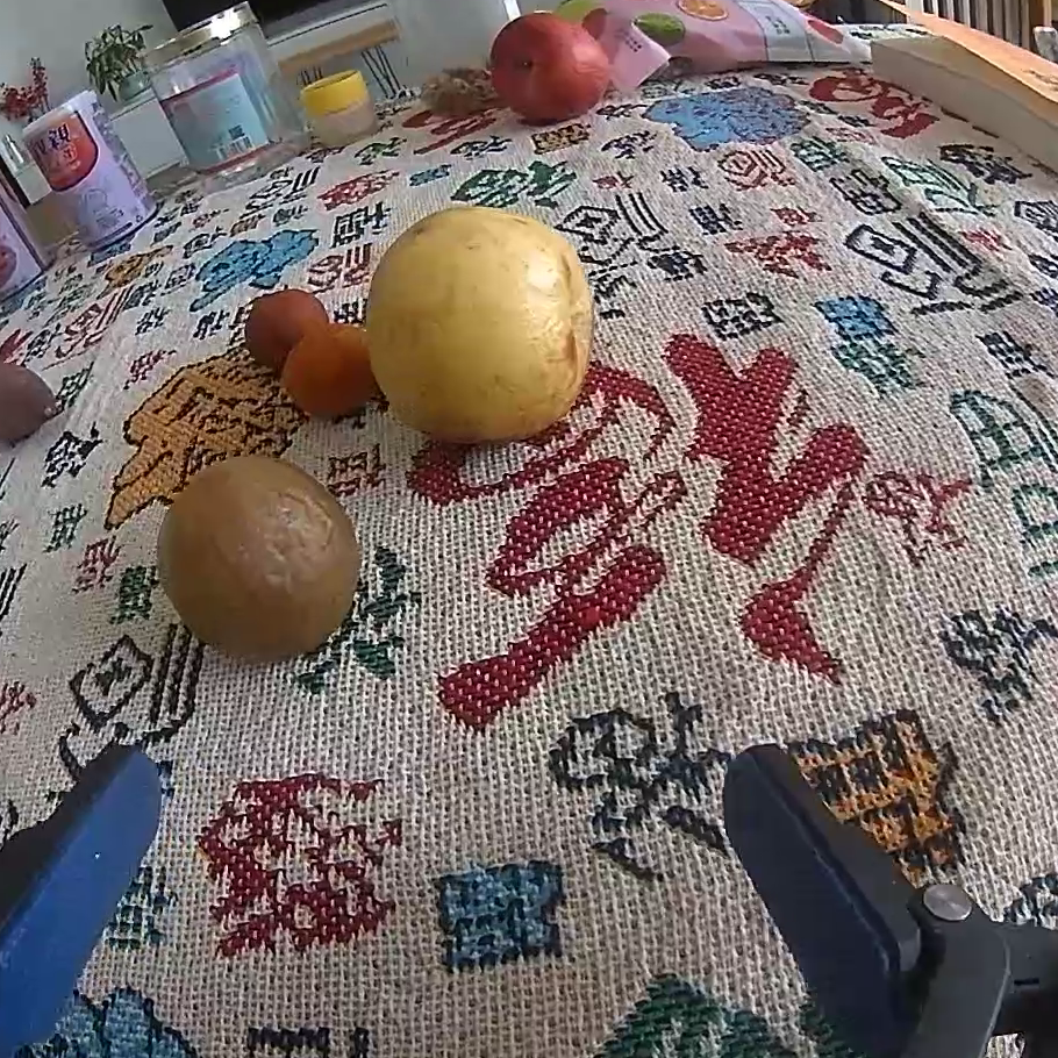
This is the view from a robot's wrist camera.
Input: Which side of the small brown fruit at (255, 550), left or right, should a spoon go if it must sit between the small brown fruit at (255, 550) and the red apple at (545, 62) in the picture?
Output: right
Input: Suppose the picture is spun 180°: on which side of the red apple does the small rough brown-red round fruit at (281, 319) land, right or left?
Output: right
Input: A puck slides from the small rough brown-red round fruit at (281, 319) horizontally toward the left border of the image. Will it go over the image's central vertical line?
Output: no
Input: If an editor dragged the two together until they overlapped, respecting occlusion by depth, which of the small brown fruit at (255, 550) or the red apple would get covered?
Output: the red apple
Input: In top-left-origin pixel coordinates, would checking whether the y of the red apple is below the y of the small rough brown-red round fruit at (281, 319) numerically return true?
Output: yes
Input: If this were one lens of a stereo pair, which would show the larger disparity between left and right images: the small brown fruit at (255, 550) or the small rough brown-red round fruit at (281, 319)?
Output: the small brown fruit
